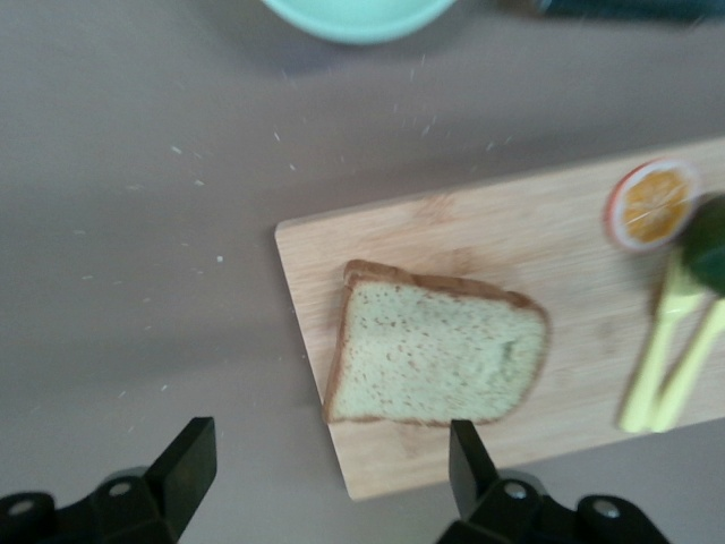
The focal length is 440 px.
1. What distance is the cutting board at <525, 232> from the robot's fingertips? In m, please. Round it. Leave out the unit.
0.18
